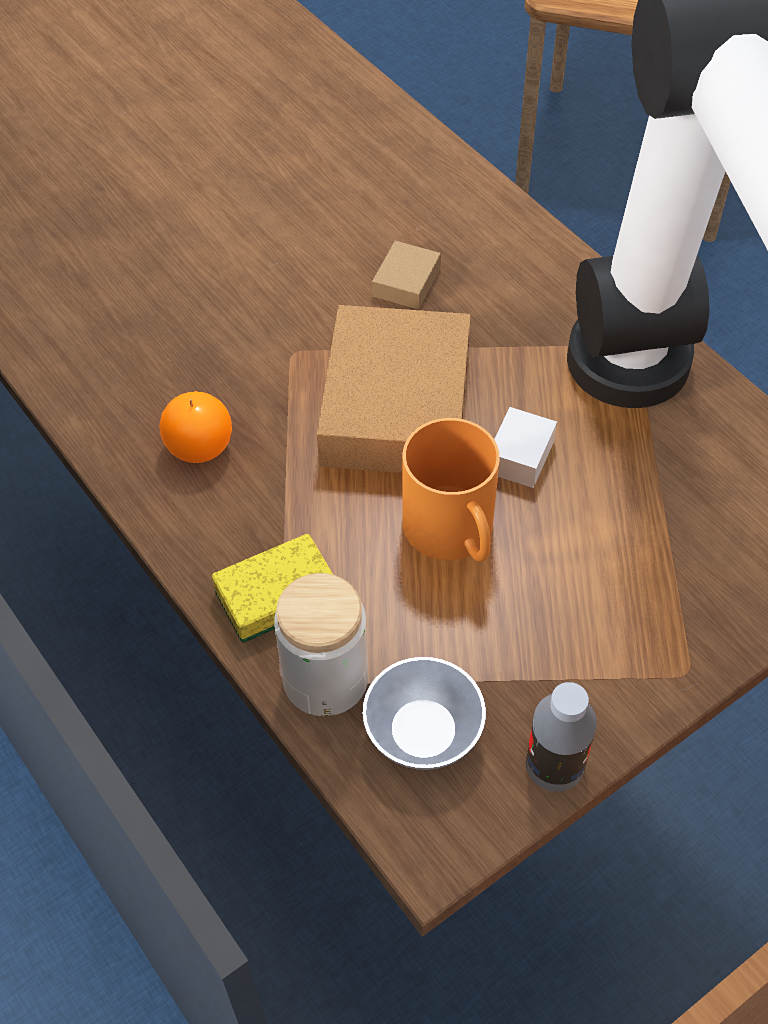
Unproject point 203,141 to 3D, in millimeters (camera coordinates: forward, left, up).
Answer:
(1693, 229, 470)

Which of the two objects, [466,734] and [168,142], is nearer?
[466,734]

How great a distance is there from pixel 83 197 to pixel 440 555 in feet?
2.23

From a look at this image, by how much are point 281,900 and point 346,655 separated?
85.4 cm

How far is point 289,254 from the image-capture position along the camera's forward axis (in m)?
1.57

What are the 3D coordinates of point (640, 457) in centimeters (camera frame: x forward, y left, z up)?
(139.5, -26.8, 5.7)

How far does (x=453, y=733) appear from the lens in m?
1.21

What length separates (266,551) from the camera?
1.29 m

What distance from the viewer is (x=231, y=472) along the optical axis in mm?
1389

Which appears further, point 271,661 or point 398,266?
point 398,266

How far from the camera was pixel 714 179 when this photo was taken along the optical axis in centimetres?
118.6

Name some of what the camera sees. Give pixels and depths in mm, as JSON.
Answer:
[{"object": "bowl", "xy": [424, 713], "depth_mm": 1222}, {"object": "block", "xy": [524, 446], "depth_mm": 1363}]

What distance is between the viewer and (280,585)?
1.27 metres

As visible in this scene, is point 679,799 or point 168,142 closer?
point 168,142

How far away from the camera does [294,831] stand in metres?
1.93

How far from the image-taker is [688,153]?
1.15m

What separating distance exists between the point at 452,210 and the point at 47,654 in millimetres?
982

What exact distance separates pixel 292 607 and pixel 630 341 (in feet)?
1.55
